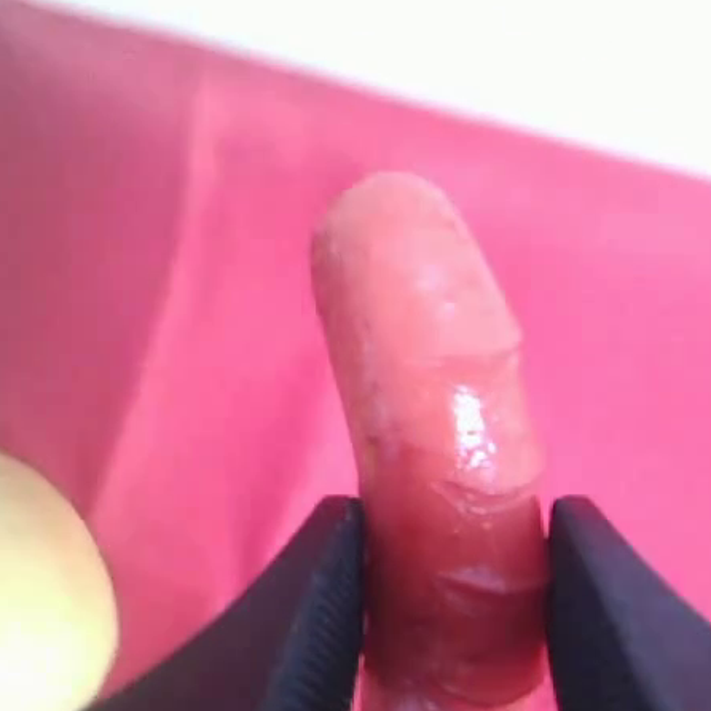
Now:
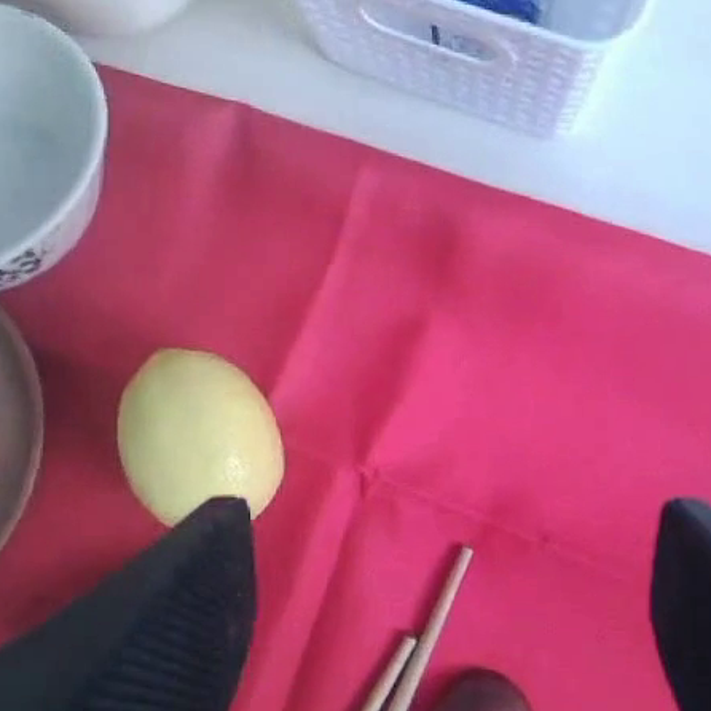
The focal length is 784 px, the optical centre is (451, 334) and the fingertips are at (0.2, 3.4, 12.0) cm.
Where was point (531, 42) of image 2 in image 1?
out of view
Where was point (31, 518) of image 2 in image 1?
out of view
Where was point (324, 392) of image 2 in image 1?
[173, 501]
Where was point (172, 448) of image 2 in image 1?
out of view
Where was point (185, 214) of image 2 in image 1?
out of view
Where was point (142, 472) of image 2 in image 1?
out of view
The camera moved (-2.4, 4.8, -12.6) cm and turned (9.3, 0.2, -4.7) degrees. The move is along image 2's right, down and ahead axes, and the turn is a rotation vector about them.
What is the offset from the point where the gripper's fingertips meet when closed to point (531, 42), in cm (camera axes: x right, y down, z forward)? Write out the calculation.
In image 1: out of view, so can't triangulate
Estimated depth ≈ 26.7 cm
Right of the camera = (x - centre x) · depth / focal length = (531 - 451) · 26.7 / 784 = 2.7 cm
Down from the camera = (y - centre y) · depth / focal length = (42 - 334) · 26.7 / 784 = -9.9 cm
From the fingertips = (right, down, depth) - fingertips = (2.7, -9.9, 26.7) - (0.2, 3.4, 12.0) = (2.5, -13.3, 14.7) cm
Is that point where the fingertips would close? no
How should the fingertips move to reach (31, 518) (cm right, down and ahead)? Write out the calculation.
In image 1: out of view, so can't triangulate
Estimated depth ≈ 32.2 cm
Right of the camera ≈ -17.0 cm
Down from the camera ≈ 7.5 cm
From the fingertips = (right, down, depth) - fingertips = (-17.0, 7.5, 32.2) - (0.2, 3.4, 12.0) = (-17.2, 4.1, 20.2) cm
Is that point where the fingertips would close? no
